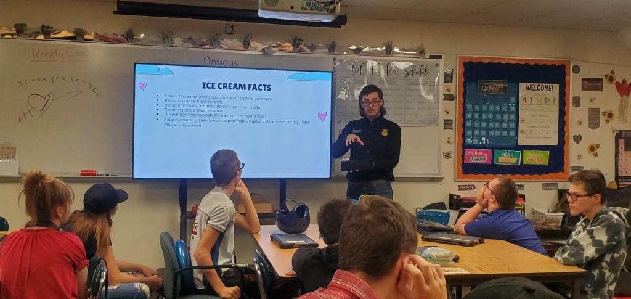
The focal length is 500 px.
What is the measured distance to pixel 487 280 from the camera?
1979 millimetres

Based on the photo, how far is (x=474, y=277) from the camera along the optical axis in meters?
1.98

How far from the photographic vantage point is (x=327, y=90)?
402cm

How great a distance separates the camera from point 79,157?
380 cm

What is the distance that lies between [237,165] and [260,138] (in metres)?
1.34

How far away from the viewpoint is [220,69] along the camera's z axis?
3.85 metres

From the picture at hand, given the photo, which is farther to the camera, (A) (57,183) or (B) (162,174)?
(B) (162,174)

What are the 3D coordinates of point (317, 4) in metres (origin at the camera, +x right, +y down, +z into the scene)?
(0.01, -0.75, 2.57)

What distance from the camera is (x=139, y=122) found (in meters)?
3.71

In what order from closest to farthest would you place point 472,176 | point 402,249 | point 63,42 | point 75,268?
point 402,249, point 75,268, point 63,42, point 472,176

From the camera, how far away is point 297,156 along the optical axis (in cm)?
399

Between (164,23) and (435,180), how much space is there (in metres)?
2.68

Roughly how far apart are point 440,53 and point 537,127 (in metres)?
1.15

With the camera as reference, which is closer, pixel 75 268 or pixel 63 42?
pixel 75 268

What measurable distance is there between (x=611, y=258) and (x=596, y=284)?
0.13 m

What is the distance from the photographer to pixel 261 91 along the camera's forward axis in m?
3.92

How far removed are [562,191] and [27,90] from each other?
4.62m

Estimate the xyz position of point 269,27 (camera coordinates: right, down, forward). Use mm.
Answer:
(-382, -1015, 4137)

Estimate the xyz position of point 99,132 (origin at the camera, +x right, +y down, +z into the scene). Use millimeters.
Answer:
(-1663, -128, 3828)

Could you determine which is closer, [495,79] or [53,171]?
[53,171]

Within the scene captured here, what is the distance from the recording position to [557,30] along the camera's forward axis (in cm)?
466

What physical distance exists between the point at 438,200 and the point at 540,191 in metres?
1.01

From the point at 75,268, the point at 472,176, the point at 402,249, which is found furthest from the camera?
the point at 472,176
